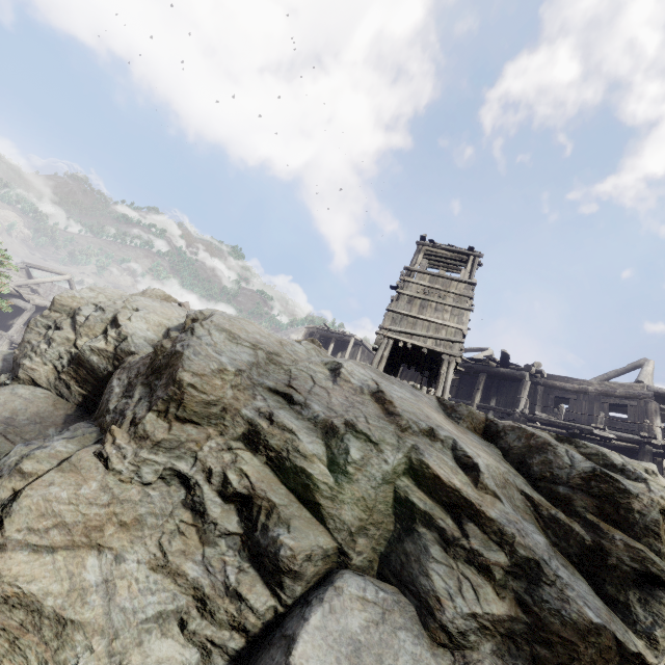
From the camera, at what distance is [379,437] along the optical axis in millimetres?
5914

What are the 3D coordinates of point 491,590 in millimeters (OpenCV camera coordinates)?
(2322, 3758, 4840)

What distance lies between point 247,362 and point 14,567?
401 centimetres

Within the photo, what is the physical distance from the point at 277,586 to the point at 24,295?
28294 millimetres

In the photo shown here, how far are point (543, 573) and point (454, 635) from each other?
182 cm

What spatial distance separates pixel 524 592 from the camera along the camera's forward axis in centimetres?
504

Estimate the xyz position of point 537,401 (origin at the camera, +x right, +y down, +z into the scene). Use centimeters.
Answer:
(1164, 392, 1886)

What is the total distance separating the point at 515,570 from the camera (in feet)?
16.8

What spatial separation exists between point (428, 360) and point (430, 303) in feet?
8.97

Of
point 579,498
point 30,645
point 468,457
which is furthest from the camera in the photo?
point 579,498

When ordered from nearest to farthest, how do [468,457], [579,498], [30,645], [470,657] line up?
[30,645] < [470,657] < [468,457] < [579,498]

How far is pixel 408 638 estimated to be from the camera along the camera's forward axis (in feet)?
13.9

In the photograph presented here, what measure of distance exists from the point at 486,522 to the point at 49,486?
639cm

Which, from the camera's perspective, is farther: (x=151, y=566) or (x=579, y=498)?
(x=579, y=498)

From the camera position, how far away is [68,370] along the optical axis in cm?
916

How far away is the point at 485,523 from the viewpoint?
5.31 metres

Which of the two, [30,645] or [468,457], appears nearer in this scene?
[30,645]

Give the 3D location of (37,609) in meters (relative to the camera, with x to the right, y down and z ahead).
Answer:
(-3.32, 3.12, 3.75)

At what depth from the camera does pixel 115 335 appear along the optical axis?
909 centimetres

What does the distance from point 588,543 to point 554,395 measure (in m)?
14.9

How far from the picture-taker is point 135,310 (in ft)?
34.0

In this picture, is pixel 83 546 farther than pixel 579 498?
No

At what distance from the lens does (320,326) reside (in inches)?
1486
